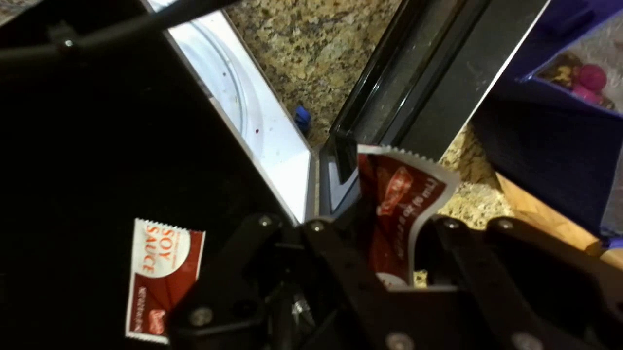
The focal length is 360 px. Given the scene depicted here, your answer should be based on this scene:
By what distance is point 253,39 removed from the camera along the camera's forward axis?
0.463 meters

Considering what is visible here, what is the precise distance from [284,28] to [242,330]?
438mm

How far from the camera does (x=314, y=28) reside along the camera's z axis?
0.459 m

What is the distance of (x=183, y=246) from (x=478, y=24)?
0.729 feet

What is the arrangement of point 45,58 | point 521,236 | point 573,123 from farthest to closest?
point 573,123 → point 45,58 → point 521,236

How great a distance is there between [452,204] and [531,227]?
1.442 feet

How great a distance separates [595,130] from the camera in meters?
0.388

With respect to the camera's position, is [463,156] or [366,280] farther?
[463,156]

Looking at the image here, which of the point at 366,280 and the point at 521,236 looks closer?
the point at 366,280

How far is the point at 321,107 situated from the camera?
49.1cm

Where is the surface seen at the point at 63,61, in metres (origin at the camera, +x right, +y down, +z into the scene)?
(-0.140, -0.064, 0.199)

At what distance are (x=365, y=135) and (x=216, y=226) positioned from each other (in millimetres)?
182

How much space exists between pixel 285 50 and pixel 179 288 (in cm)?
33.2

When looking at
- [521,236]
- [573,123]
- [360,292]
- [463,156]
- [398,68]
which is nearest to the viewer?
[360,292]

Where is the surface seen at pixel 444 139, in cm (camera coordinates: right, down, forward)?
(7.8, -2.1, 21.3)

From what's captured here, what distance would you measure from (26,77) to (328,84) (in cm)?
34.0

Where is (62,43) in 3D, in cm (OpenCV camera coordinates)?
(-13.6, -7.2, 19.4)

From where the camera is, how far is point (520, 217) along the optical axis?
0.547 metres

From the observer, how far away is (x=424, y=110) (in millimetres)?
208

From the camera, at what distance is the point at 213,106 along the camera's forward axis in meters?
0.210

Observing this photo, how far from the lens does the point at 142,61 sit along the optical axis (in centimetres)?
20.0

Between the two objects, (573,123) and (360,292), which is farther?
(573,123)

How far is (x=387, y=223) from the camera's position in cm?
13.7
